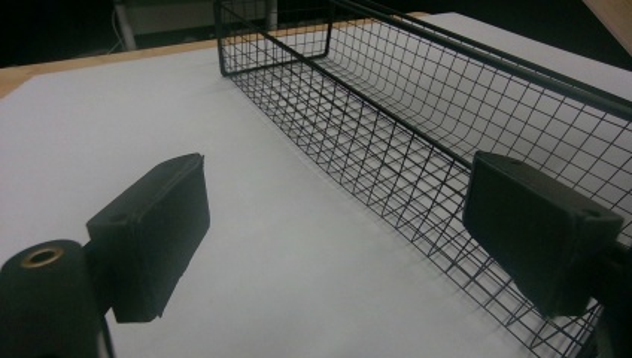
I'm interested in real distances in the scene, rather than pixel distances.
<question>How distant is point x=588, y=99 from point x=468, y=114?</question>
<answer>About 24.7 centimetres, straight-line.</answer>
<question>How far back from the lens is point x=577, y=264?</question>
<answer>6.5 centimetres or so.</answer>
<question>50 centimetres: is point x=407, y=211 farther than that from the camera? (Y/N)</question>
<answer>N.</answer>
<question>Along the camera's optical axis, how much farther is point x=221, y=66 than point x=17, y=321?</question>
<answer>Roughly 31.2 centimetres.</answer>
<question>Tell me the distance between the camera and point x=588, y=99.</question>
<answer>Depth: 11.7 centimetres.</answer>
